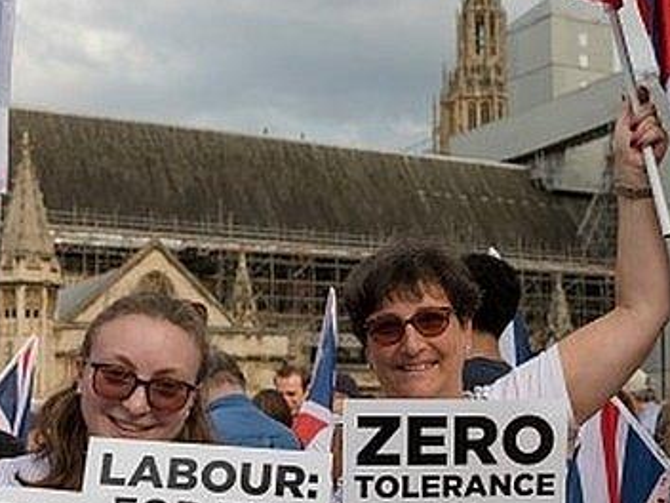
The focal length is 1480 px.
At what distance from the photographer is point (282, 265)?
52448 mm

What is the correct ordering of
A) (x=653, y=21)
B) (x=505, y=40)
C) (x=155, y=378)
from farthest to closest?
(x=505, y=40) → (x=653, y=21) → (x=155, y=378)

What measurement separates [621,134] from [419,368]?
81 centimetres

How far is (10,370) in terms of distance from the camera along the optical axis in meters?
10.0

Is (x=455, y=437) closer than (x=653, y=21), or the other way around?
(x=455, y=437)

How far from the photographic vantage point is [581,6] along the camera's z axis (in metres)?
64.7

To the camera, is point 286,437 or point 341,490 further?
point 286,437

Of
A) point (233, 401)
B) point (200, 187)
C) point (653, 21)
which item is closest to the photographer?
point (653, 21)

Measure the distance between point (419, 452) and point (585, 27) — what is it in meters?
63.4

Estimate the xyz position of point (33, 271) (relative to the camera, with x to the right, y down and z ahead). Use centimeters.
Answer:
(-893, 62, 4460)

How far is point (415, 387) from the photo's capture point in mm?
3028

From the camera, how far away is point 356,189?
55800 millimetres

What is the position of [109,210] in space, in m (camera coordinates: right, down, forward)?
(-7.59, -1.35, 50.68)

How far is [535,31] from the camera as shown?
6466 centimetres

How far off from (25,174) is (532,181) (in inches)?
891

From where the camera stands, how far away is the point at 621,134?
3414 mm

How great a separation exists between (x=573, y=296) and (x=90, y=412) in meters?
55.5

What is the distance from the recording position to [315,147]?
5709cm

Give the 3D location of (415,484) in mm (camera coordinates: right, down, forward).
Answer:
(161, 463, 2916)

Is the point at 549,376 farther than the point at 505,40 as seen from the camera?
No

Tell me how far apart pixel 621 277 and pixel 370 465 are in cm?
81

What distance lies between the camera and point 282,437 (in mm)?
3854

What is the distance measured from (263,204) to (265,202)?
240 millimetres
